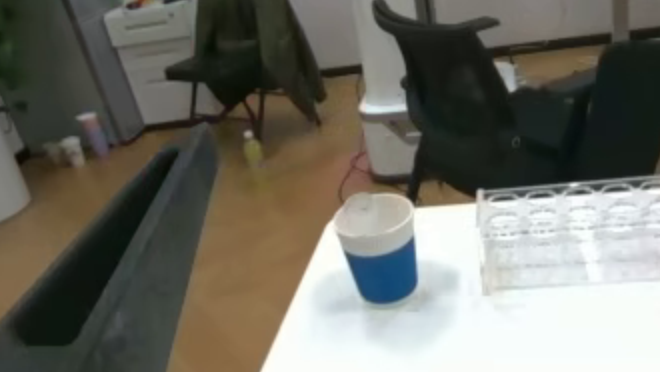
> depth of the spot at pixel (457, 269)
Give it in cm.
65.0
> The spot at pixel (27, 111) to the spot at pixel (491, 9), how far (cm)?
238.0
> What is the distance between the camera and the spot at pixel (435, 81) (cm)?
144.1
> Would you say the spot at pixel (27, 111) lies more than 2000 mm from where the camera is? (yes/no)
Yes
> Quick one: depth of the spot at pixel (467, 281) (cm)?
63.0
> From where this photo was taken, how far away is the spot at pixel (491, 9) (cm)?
332.7
